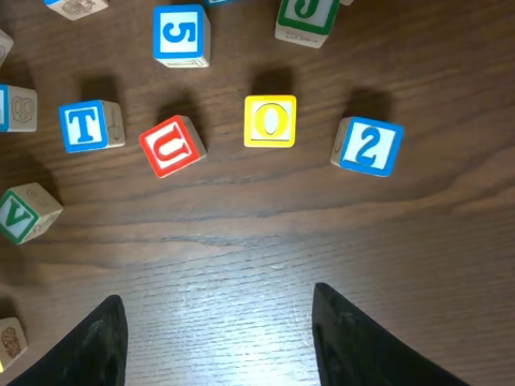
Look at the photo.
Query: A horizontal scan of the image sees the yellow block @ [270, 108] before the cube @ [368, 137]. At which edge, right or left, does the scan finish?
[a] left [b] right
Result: b
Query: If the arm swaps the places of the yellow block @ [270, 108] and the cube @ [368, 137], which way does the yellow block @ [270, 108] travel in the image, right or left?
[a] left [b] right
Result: b
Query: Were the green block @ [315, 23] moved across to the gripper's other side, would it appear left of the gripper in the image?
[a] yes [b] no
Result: a
